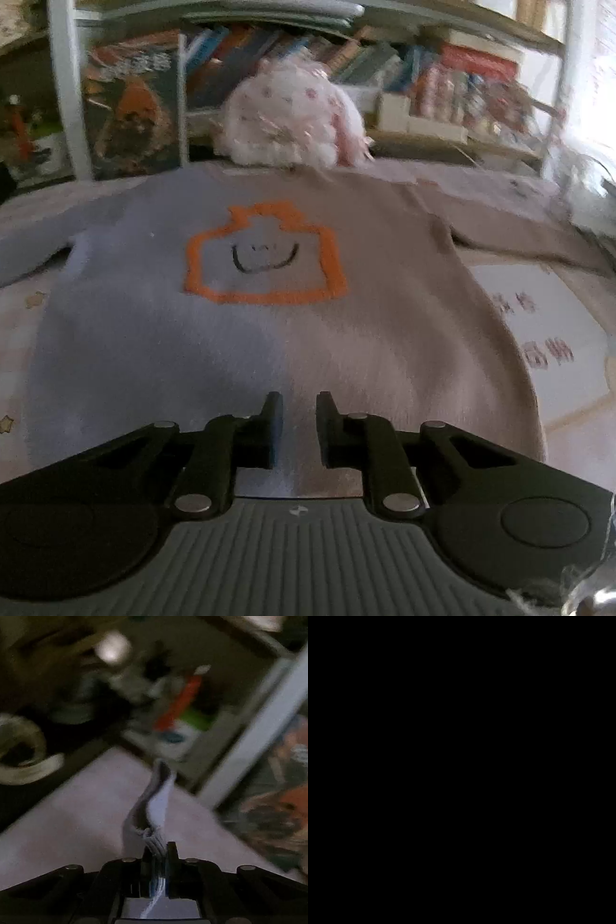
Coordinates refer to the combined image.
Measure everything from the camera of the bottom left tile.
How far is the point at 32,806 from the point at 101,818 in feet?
0.27

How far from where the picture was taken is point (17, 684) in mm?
237

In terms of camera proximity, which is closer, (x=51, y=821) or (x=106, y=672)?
(x=51, y=821)

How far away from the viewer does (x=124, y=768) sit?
15.81 inches

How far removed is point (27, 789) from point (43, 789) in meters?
0.02

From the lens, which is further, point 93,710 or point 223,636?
point 223,636

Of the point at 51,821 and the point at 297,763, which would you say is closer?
the point at 51,821

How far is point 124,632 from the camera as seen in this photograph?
574 millimetres

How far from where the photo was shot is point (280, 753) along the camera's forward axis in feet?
1.24

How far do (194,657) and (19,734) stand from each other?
0.47m

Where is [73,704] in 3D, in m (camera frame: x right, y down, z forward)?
(-0.098, -0.080, 0.299)

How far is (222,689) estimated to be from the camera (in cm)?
56.6

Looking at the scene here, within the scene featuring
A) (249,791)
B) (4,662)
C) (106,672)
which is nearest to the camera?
(4,662)

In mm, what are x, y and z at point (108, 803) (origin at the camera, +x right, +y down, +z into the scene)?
(-57, 42, 319)

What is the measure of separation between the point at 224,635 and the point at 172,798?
0.43 m

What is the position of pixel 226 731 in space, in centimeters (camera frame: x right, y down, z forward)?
(13.0, -7.1, 45.3)

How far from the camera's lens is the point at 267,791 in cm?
39.2

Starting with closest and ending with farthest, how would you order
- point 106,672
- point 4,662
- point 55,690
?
1. point 4,662
2. point 55,690
3. point 106,672

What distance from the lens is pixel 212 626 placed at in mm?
560

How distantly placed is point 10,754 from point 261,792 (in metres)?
0.36

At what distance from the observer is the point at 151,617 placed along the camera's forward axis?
599mm

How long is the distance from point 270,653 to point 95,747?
355 millimetres

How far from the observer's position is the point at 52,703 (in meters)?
0.28
